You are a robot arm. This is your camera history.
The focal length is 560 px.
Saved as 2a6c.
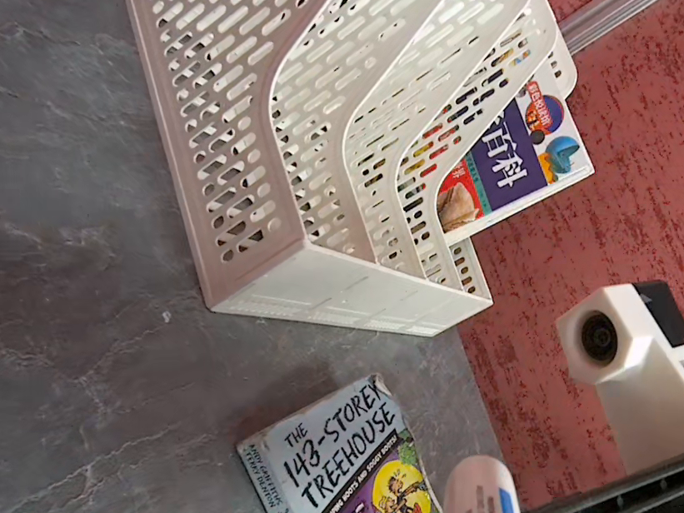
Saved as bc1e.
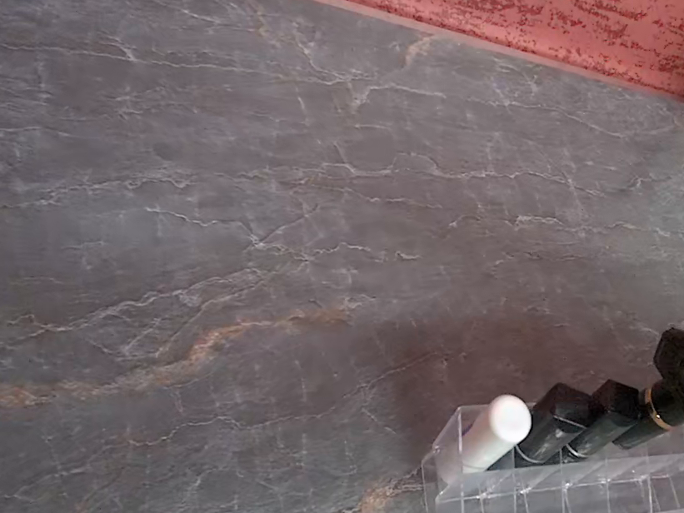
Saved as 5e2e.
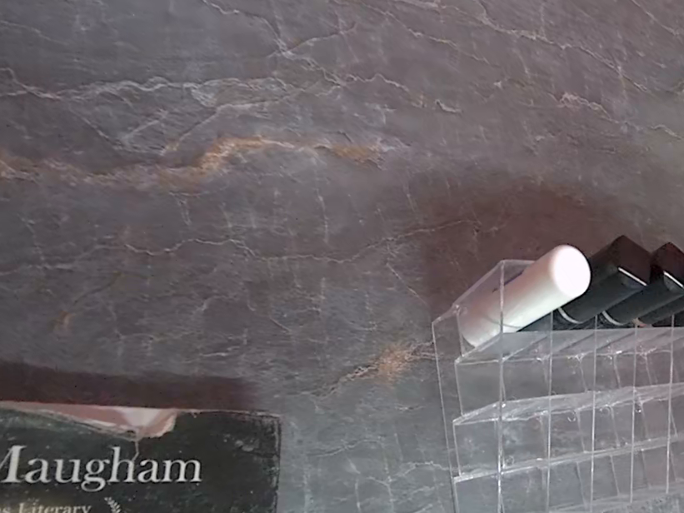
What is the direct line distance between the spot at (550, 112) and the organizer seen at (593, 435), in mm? 188 mm.
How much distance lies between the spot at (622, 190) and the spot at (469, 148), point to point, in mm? 113 mm.
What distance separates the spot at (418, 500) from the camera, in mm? 238 mm.
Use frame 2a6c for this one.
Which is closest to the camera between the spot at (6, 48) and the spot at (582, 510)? The spot at (582, 510).
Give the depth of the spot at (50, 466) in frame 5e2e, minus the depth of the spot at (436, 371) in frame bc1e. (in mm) -117 mm.
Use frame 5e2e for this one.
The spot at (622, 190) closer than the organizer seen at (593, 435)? No.
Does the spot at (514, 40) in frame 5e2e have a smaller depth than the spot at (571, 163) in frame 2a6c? Yes.
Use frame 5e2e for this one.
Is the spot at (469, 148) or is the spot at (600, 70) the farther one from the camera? The spot at (600, 70).
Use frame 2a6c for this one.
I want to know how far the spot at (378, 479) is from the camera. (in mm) 414 mm.
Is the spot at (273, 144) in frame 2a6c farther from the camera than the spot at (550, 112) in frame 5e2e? Yes.
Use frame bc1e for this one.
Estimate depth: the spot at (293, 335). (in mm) 317 mm.
